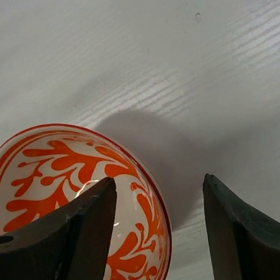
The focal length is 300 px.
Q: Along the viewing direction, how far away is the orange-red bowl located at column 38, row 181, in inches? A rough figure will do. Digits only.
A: 8
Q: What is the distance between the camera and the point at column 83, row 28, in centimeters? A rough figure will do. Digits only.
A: 20
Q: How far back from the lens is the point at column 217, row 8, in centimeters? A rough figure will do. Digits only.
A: 17
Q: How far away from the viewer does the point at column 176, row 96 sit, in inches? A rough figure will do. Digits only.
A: 7
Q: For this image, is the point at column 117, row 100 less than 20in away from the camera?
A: yes
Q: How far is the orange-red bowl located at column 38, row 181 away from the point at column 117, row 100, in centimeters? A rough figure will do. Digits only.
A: 7
